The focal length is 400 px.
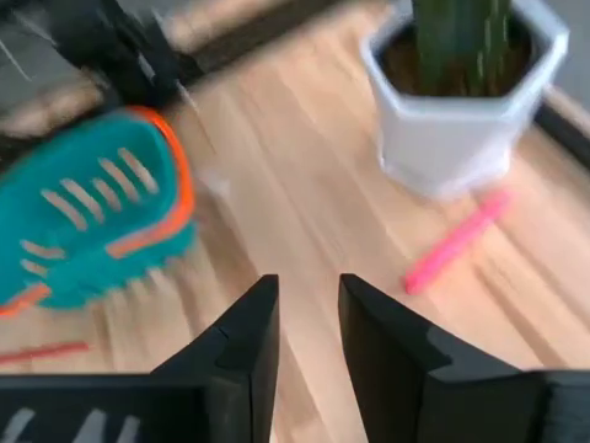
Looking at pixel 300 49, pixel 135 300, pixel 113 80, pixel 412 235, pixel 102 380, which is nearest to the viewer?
pixel 102 380

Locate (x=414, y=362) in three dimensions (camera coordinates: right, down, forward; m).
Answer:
(0.019, 0.022, 0.063)

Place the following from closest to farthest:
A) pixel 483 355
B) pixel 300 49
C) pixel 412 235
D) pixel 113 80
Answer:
pixel 483 355, pixel 412 235, pixel 113 80, pixel 300 49

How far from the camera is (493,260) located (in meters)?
0.368

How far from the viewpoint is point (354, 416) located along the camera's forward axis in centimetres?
33.7

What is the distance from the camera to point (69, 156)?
43.6 centimetres

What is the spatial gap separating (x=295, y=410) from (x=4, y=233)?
0.361m

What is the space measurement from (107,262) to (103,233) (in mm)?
136

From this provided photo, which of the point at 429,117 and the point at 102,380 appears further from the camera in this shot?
the point at 429,117

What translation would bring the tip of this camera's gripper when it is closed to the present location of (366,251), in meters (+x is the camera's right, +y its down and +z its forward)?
(0.065, 0.011, 0.289)

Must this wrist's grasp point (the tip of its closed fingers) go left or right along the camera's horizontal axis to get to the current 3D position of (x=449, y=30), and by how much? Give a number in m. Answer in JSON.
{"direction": "right", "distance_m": 0.099}

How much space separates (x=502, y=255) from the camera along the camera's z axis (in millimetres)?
368

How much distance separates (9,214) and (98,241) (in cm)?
9.9

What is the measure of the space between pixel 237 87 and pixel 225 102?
28 mm

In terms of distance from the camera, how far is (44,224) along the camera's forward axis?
0.465 meters

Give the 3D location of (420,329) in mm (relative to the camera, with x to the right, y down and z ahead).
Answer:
(23, 20, 74)

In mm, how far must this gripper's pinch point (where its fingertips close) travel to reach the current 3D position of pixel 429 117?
224

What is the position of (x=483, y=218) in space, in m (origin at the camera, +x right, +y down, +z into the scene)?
(0.178, -0.003, 0.386)

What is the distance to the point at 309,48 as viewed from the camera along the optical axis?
0.545 meters

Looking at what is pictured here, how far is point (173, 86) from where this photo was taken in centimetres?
54.5

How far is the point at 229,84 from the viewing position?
552mm

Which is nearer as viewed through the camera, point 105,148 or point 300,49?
point 105,148

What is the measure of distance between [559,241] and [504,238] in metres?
0.044

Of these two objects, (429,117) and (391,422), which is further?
(429,117)

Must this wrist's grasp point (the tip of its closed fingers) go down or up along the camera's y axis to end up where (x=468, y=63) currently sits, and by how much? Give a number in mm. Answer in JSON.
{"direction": "up", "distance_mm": 133}

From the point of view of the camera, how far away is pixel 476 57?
11.27 inches

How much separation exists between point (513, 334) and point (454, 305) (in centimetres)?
4.9
